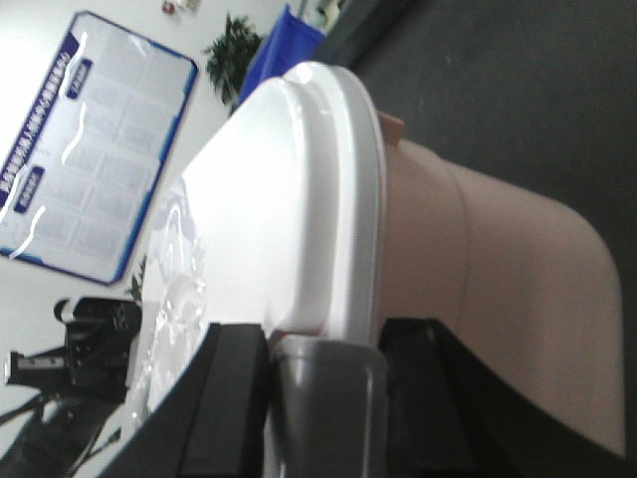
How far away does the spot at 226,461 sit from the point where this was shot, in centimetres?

about 6.8 centimetres

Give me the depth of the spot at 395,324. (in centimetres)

about 10.6 centimetres

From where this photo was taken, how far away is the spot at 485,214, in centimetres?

about 17.0 centimetres

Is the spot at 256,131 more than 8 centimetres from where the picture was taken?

yes

